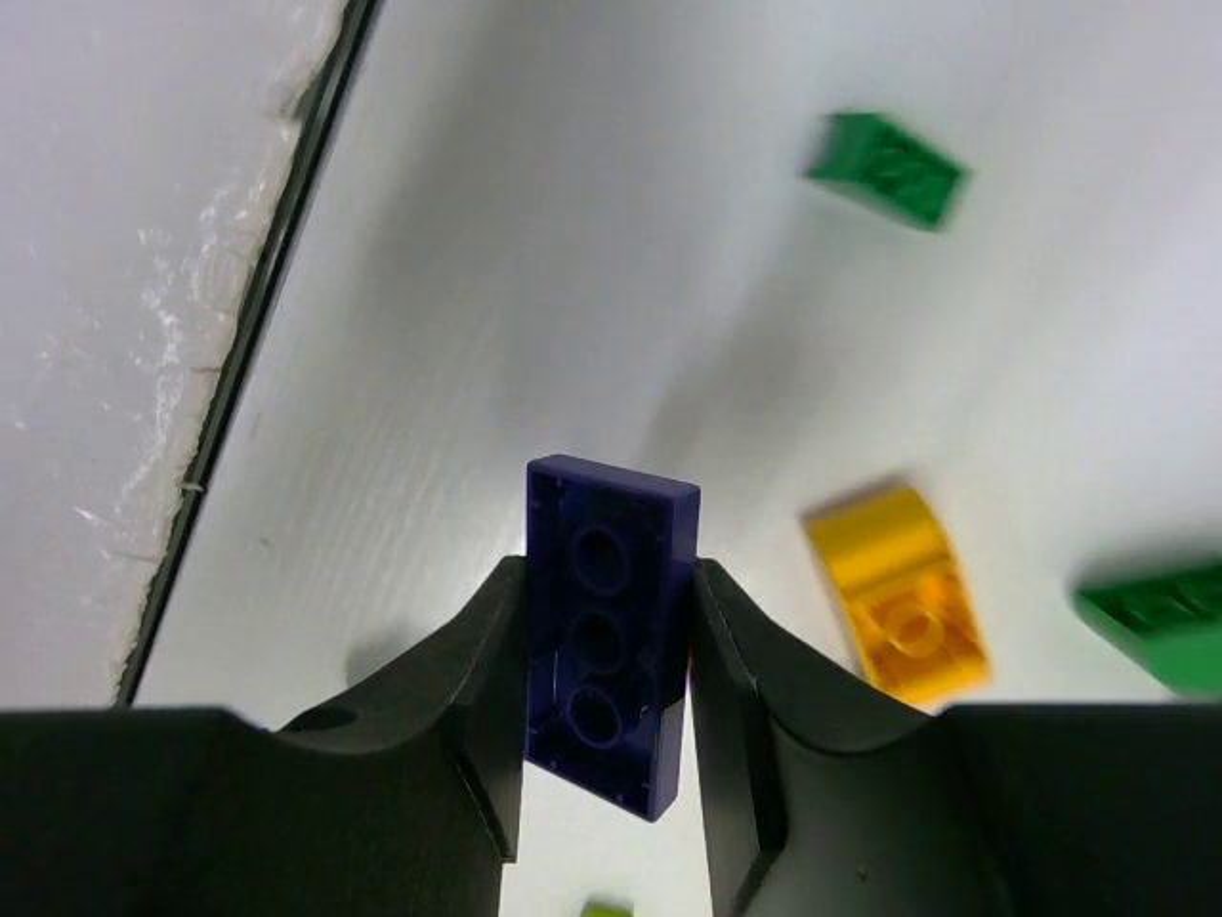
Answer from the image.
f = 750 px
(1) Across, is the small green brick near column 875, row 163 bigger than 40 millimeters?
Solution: Nope.
